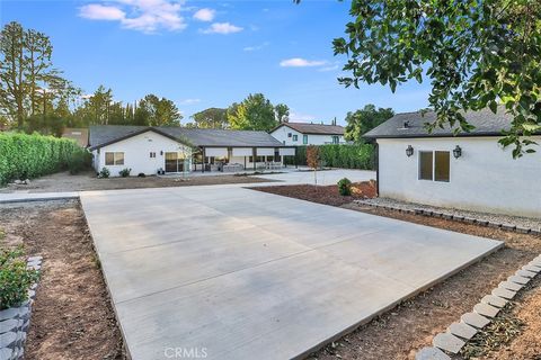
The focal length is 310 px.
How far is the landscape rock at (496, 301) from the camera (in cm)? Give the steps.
Edges: (483, 297), (506, 304)
True size ≈ 29.1 cm
Apparent size = √((506 - 483)² + (304 - 297)²) = 24 px
Distance from the camera = focal length × true size / apparent size = 310 × 29.1 / 24 = 375.9 cm
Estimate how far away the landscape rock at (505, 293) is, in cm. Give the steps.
Edges: (493, 289), (514, 296)
True size ≈ 28.8 cm
Apparent size = √((514 - 493)² + (296 - 289)²) = 22 px
Distance from the camera = focal length × true size / apparent size = 310 × 28.8 / 22 = 405.8 cm
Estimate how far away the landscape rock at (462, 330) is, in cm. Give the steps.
Edges: (450, 325), (473, 335)
True size ≈ 26.4 cm
Apparent size = √((473 - 450)² + (335 - 325)²) = 25 px
Distance from the camera = focal length × true size / apparent size = 310 × 26.4 / 25 = 327.4 cm
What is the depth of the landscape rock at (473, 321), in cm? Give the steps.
Edges: (463, 314), (486, 325)
True size ≈ 27.8 cm
Apparent size = √((486 - 463)² + (325 - 314)²) = 25 px
Distance from the camera = focal length × true size / apparent size = 310 × 27.8 / 25 = 344.7 cm
